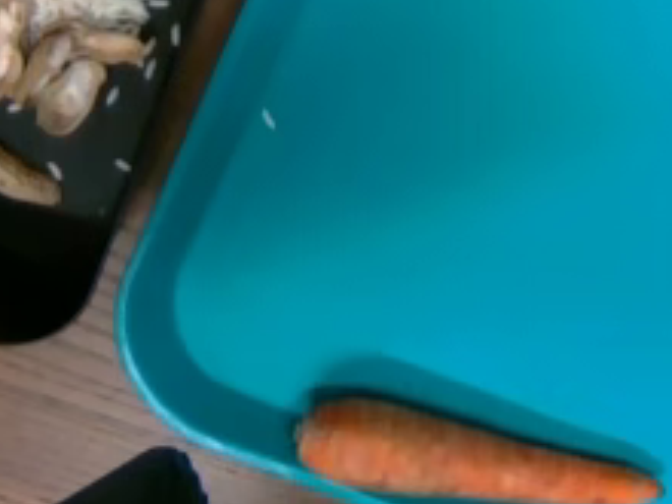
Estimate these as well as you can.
Query: camera to the point at (450, 19) distance pls
[cm] No need to be exact. Number only.
Result: 31
Query: What depth would a depth sensor at the camera report for the point at (285, 157) (cm)? No need to be exact. Number only.
Result: 33
Query: Along the viewing direction, how far away is the point at (297, 65) (cm)? No need to be exact. Number only.
Result: 32
Query: Depth of the point at (404, 227) from the viewer (cm)? No need to be exact. Number only.
Result: 34
